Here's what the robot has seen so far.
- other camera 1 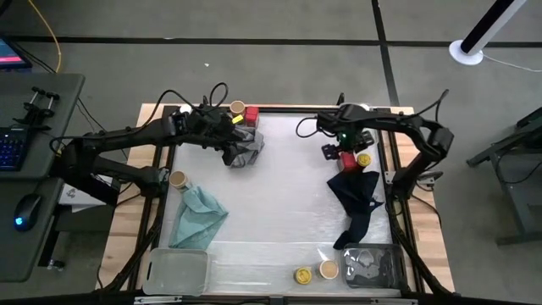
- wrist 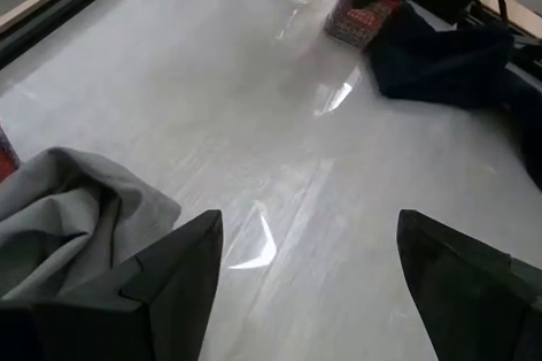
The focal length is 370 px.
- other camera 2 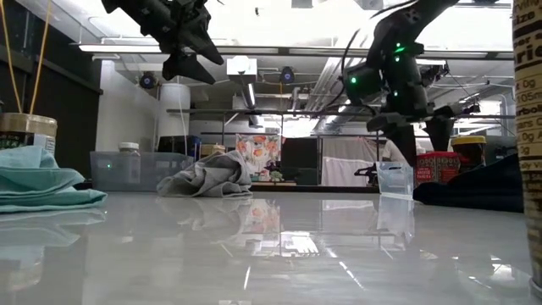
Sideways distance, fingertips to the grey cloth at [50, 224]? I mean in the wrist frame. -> left by 145 millimeters
